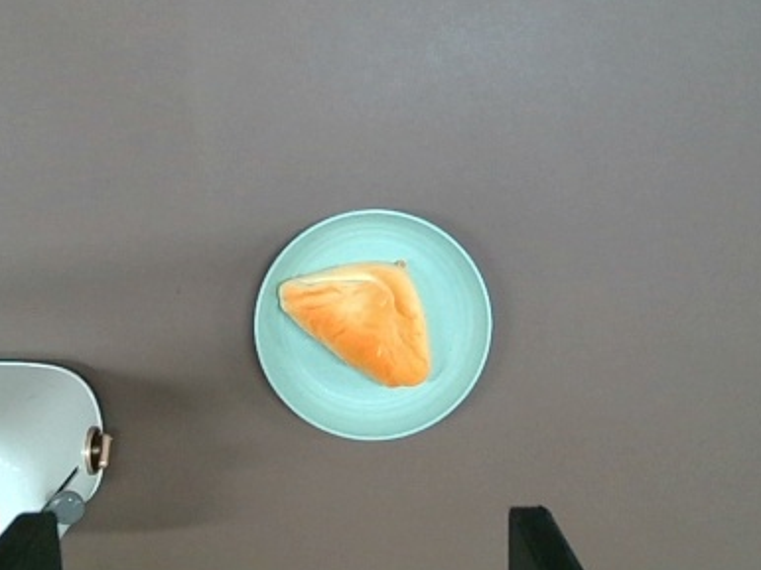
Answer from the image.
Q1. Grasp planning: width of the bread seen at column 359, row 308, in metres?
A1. approx. 0.090 m

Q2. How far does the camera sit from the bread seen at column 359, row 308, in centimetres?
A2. approx. 61.4 cm

